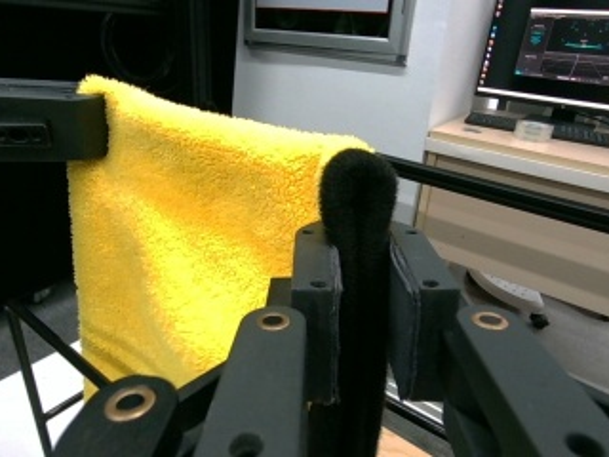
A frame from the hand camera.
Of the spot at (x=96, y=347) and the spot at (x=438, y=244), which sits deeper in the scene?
spot at (x=438, y=244)
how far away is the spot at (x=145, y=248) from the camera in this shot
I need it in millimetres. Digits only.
164
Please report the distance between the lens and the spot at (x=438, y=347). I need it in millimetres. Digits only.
75
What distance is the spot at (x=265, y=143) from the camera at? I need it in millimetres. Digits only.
126
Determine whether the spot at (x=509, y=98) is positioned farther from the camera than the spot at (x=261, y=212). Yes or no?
yes
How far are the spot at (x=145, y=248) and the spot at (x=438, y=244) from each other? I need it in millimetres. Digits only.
1326
